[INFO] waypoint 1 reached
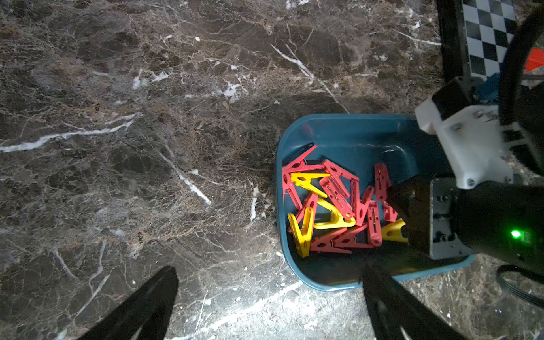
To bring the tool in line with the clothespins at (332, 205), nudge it right.
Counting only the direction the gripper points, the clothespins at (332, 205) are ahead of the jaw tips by 0.133 m.
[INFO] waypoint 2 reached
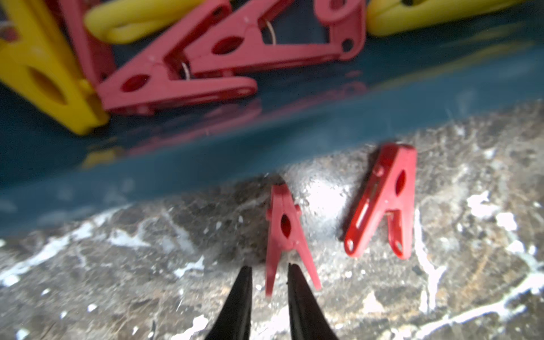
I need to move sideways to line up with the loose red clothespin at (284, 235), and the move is 0.008 m to the right.
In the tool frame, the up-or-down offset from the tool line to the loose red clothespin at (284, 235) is 0.022 m up.
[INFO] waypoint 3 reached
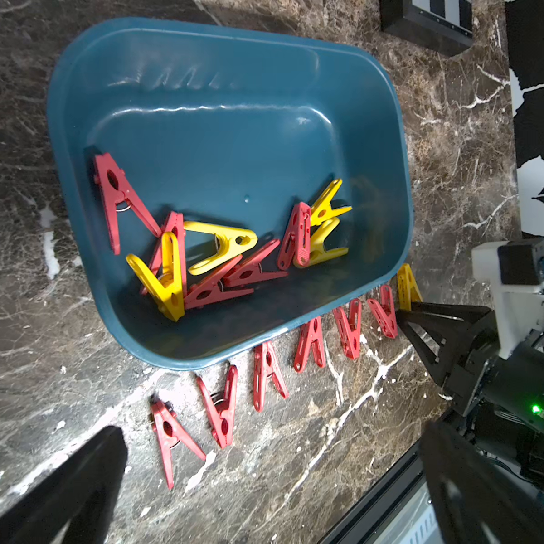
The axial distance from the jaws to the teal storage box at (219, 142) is 0.183 m.
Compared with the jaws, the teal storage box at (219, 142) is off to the left.
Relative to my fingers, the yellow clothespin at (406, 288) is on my right.
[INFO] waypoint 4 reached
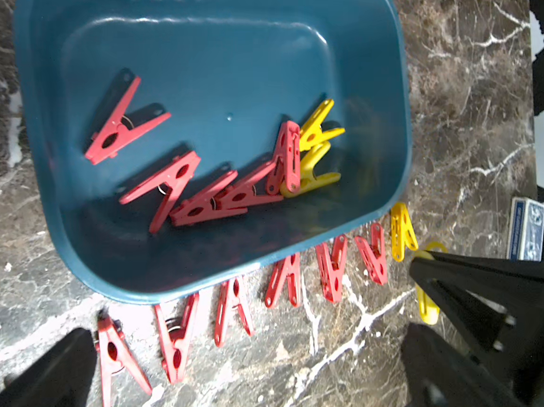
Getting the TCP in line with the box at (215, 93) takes 0.021 m to the left and 0.023 m up.
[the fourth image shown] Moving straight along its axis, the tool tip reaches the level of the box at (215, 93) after 0.167 m.
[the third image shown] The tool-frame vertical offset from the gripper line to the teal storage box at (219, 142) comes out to 0.060 m up.
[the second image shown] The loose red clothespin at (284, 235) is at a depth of 0.087 m.
